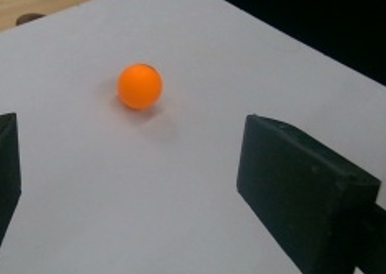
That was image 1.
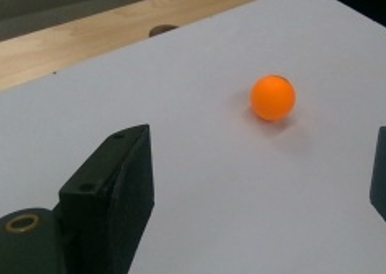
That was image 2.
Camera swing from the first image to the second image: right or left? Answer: left
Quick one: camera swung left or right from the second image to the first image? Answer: right
